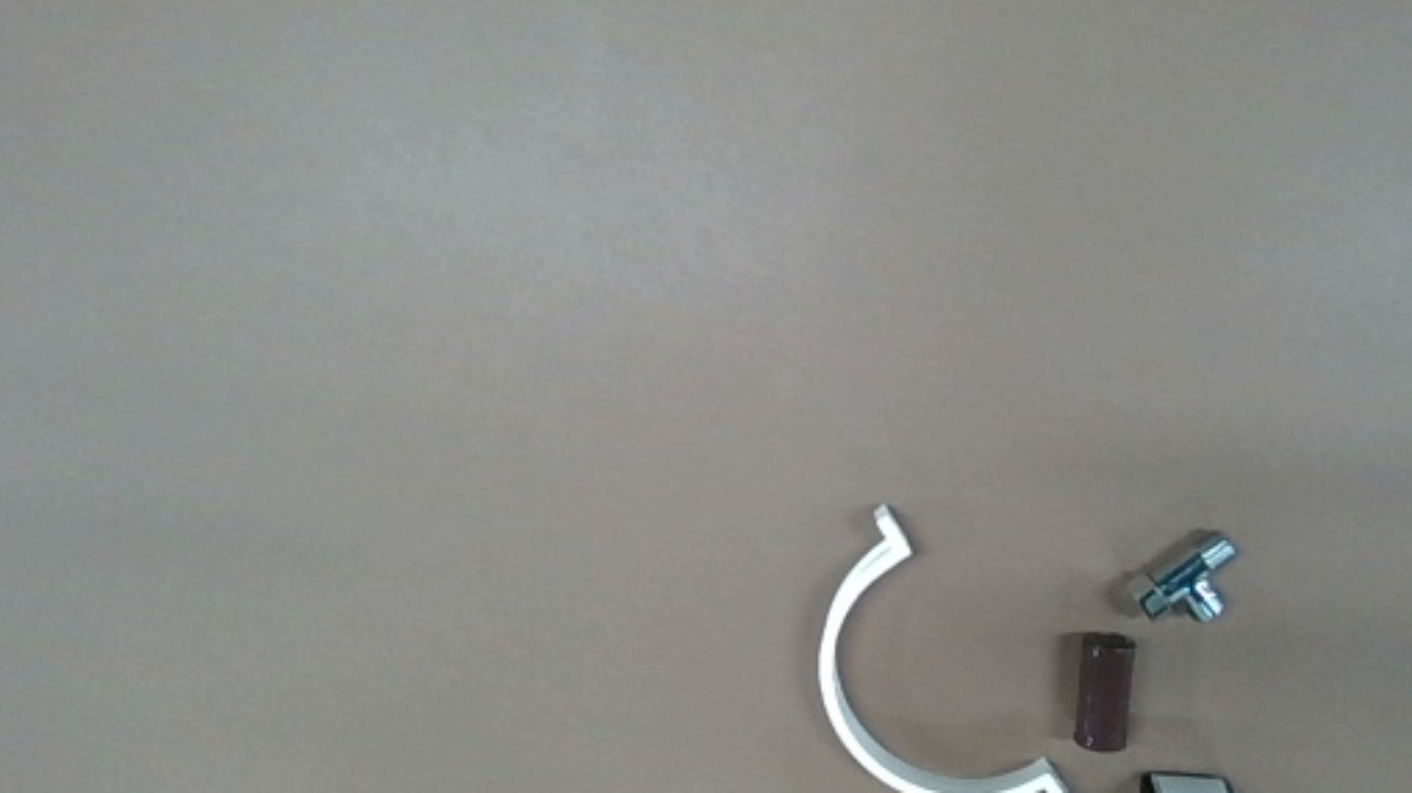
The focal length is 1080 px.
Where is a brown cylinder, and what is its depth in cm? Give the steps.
Pixel: (1105, 677)
Edges: (1100, 750), (1109, 634)
Span in the image = √((1109 - 1100)² + (750 - 634)²) = 116 px
Physical span ≈ 6.5 cm
Distance = focal length × physical span / span in the image = 1080 × 6.5 / 116 = 60.5 cm
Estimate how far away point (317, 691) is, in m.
0.645
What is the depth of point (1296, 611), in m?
0.596
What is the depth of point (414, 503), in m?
0.620
